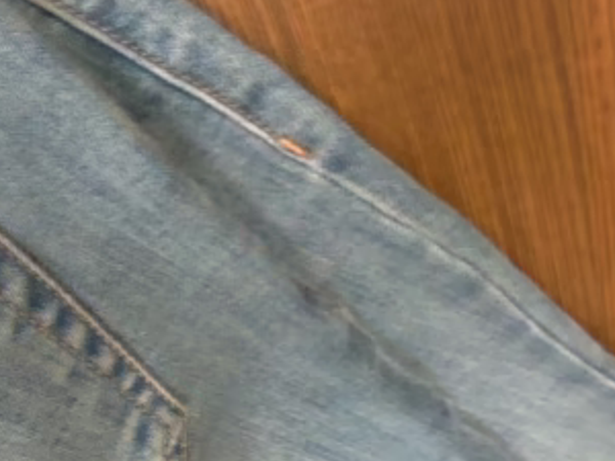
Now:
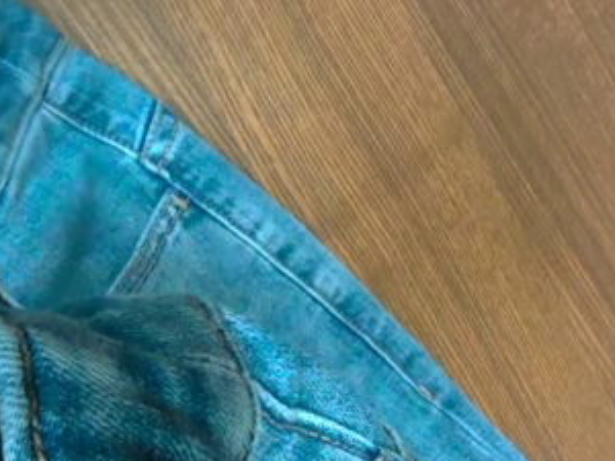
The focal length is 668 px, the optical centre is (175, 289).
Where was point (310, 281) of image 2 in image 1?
out of view
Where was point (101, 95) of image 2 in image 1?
out of view
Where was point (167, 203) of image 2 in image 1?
out of view
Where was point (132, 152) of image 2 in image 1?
out of view
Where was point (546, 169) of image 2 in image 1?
out of view
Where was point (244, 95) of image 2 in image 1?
out of view
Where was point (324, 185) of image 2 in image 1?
out of view
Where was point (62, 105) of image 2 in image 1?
out of view
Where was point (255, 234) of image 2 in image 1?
out of view
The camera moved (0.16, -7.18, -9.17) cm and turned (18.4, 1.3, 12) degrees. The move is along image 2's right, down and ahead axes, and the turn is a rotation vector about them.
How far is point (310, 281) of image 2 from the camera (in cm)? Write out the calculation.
Match in image 1: out of view, so can't triangulate
Depth ≈ 27.7 cm
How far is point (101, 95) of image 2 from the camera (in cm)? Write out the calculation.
Match in image 1: out of view, so can't triangulate
Depth ≈ 25.2 cm
